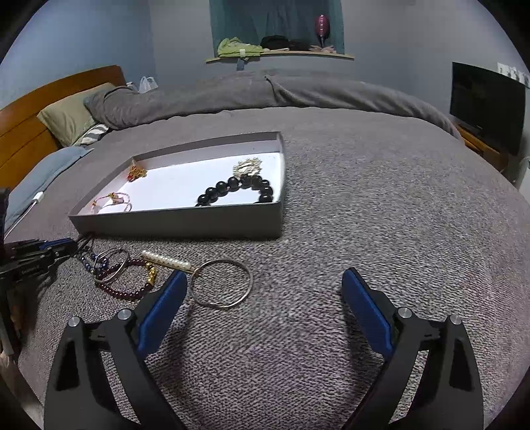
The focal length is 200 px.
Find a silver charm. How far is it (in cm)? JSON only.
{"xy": [251, 166], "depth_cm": 27.7}
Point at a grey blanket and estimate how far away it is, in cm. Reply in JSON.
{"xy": [387, 196], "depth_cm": 20.0}
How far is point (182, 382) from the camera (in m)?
0.083
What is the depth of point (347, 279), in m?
0.108
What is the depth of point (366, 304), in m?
0.079
